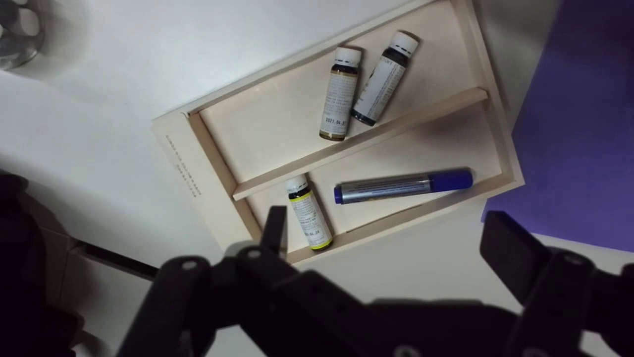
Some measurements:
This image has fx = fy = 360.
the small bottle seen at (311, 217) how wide Something like 0.9in.
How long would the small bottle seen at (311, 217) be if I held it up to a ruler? 2.9in.
